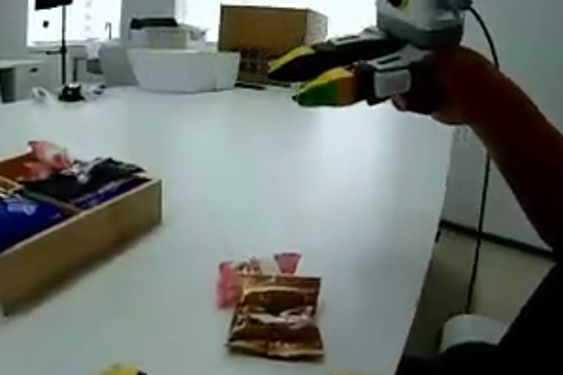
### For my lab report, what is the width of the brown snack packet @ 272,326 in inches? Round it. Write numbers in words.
two inches

